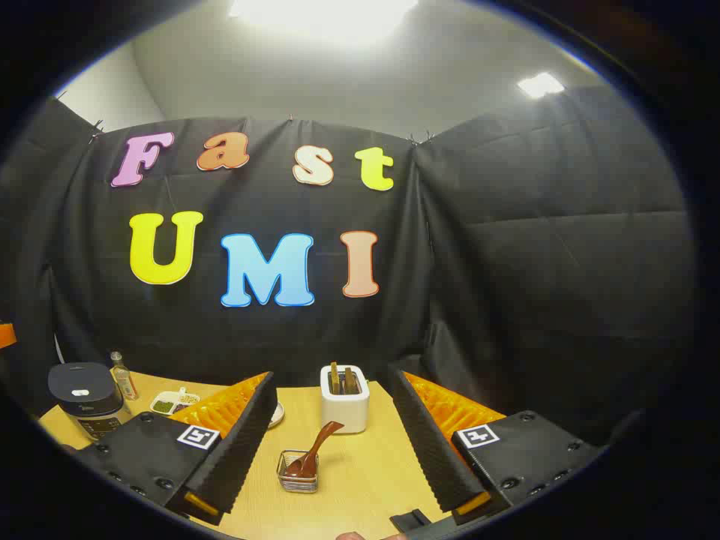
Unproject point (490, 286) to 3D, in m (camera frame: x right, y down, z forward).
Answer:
(0.494, 0.064, 0.804)

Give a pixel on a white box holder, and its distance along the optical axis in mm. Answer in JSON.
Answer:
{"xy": [344, 405], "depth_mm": 505}

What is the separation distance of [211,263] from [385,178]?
92.5 cm

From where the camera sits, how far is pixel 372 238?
1079 millimetres

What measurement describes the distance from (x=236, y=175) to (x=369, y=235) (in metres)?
0.66

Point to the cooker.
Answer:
(84, 405)

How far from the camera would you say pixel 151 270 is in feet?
2.20

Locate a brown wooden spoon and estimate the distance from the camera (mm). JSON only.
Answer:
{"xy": [317, 446], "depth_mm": 342}

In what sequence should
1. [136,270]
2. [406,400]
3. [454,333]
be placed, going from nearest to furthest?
[406,400] → [136,270] → [454,333]

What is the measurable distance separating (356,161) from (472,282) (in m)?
0.82

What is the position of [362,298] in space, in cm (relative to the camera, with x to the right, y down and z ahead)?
(1.3, 14.4, 104.8)

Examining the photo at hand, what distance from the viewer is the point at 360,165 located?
108.3 centimetres

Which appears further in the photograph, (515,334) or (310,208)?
(310,208)

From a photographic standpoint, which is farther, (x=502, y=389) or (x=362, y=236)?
(x=362, y=236)

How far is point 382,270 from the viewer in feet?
3.59

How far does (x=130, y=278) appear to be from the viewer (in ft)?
2.04

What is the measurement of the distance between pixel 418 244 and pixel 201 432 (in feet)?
3.85

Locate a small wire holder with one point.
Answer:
(298, 474)

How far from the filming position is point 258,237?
34.38 inches

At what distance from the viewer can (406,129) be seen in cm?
128.0

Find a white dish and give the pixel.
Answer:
(277,414)

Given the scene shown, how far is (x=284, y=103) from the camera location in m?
1.00
